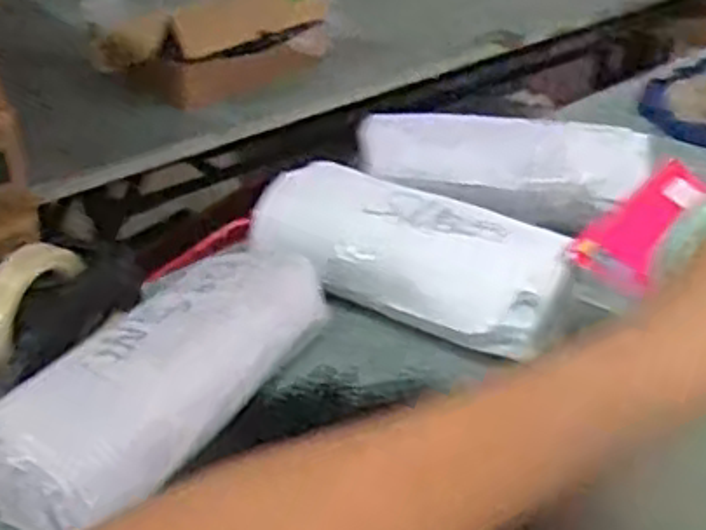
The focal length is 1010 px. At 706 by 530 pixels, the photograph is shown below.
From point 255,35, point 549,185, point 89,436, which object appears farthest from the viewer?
point 255,35

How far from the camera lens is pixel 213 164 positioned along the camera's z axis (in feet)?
5.53

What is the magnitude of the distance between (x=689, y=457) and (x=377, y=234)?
33.6cm

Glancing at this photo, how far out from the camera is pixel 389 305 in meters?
0.82

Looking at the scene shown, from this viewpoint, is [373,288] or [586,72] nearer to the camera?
[373,288]

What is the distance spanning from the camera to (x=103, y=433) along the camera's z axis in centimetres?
68.5

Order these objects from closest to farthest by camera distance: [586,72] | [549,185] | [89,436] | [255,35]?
1. [89,436]
2. [549,185]
3. [255,35]
4. [586,72]

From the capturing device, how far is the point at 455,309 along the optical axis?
77.1 cm

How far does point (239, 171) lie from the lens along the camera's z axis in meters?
1.73

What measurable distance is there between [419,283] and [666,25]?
1545mm

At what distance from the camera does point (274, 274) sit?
0.77 metres

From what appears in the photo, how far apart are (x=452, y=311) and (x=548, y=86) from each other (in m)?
1.41

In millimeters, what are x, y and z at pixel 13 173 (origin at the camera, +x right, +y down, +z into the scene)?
(-437, -118, 1292)

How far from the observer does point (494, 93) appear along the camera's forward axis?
79.89 inches

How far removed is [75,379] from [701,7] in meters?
1.85

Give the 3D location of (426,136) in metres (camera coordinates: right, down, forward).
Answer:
(0.068, -0.118, 0.930)

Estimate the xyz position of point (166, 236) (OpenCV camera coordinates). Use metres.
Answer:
(-0.317, -0.049, 1.707)

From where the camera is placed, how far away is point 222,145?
166.8cm

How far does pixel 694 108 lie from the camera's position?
1.12m

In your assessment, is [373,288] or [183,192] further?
[183,192]

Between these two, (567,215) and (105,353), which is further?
(567,215)

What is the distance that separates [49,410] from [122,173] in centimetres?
94.7

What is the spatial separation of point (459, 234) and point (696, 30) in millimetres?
1614
